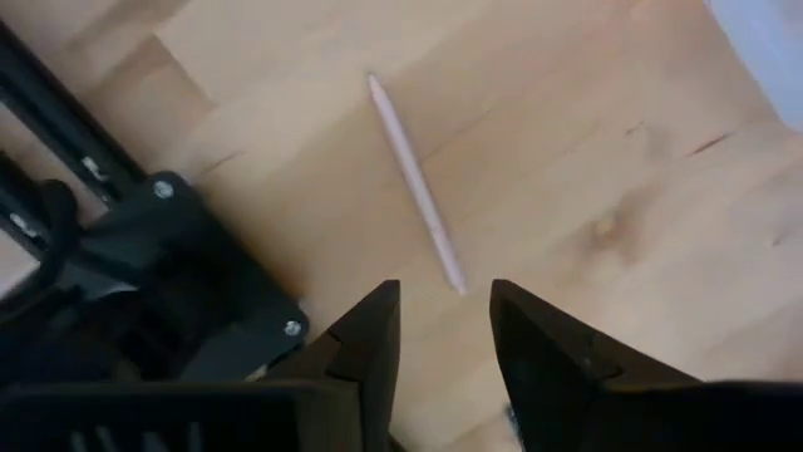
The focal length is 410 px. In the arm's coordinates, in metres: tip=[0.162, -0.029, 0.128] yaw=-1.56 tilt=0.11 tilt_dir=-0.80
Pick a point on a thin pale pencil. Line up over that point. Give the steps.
Thin pale pencil: pixel (414, 182)
Spot straight below the gripper: (404, 197)
Gap right in the image ≈ 0.006 m
Gap up in the image ≈ 0.009 m
Image right, in the arm's axes = (cos(yaw), sin(yaw)) = (cos(-1.56), sin(-1.56)) = (0.011, -1.000)
Image up, in the arm's axes = (-sin(yaw), cos(yaw)) = (1.000, 0.011)
Move = gap right × image right + gap up × image up = 0.006 × (0.011, -1.000) + 0.009 × (1.000, 0.011) = (0.009, -0.006) m
Goal = tip + move = (0.162, -0.029) + (0.009, -0.006) = (0.171, -0.035) m
Length of the move = √(0.009² + (-0.006)²) = 0.011 m
Lined up before moving (within 0.02 m)? 0.011 < 0.02, so yes
